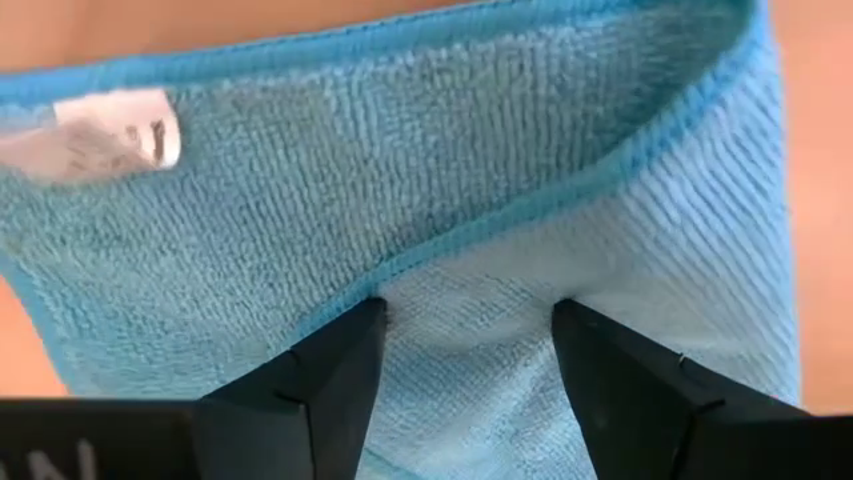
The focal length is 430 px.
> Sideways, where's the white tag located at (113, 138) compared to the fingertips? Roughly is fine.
My estimate is 0.07 metres left.
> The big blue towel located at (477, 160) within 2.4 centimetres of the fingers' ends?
no
